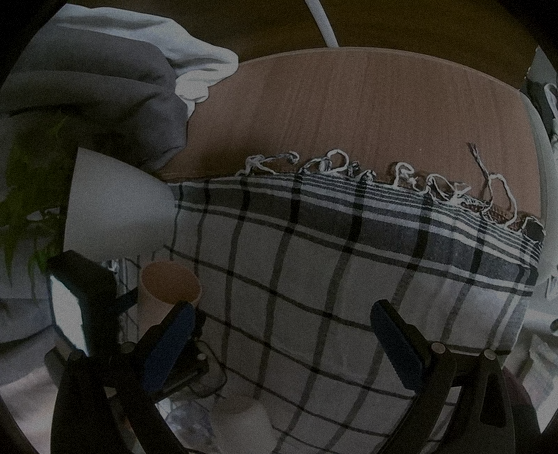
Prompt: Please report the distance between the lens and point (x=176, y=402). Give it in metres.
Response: Around 0.273 meters

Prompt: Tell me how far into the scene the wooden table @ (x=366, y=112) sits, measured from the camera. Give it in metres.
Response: Around 0.165 meters

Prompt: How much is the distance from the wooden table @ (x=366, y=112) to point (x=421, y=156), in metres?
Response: Around 0.067 meters

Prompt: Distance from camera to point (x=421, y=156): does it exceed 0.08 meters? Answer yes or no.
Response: Yes

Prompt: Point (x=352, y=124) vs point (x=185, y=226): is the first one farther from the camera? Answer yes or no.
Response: No

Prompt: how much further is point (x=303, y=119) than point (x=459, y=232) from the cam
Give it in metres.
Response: Around 0.069 meters

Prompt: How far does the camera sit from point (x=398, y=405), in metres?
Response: Around 0.133 meters

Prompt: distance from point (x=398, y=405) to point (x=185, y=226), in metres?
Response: Around 0.310 meters

